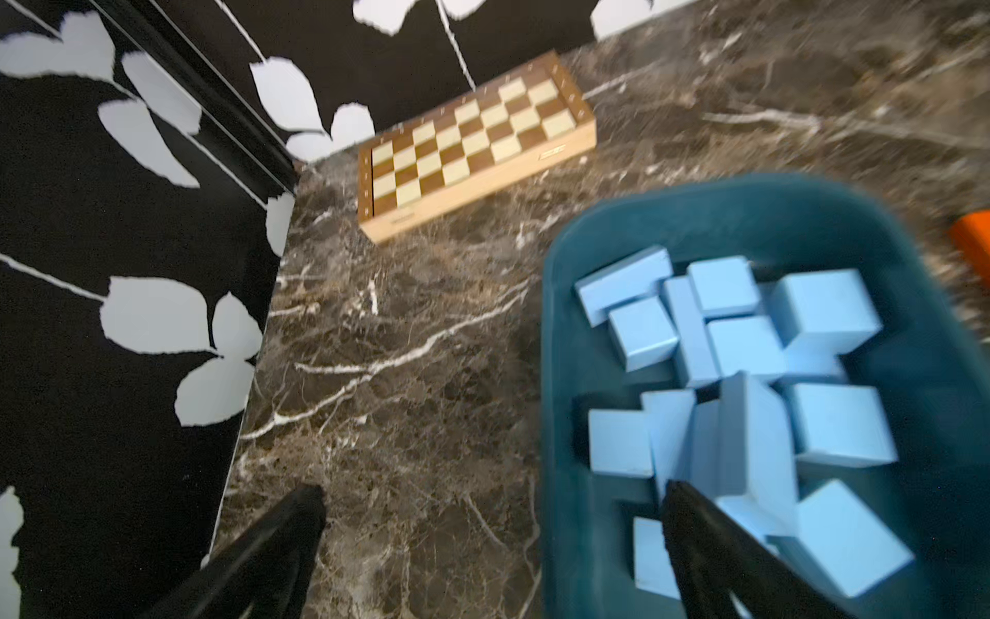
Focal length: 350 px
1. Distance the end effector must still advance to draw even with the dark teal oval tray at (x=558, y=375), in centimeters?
approx. 8.9 centimeters
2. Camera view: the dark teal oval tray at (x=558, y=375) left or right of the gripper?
right
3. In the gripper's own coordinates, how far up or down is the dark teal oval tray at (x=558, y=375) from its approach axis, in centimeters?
3.2 centimeters down
